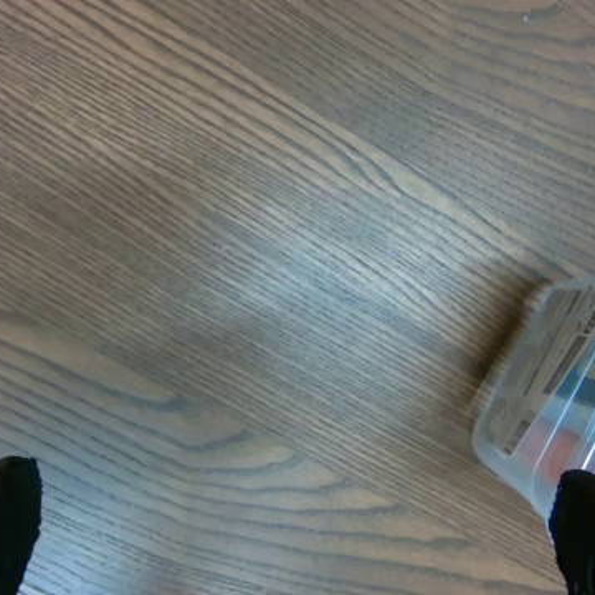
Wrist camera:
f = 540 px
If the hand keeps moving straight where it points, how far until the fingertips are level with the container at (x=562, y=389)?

11.9 cm

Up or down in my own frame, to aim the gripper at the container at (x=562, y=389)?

Down

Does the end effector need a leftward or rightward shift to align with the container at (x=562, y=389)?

Right

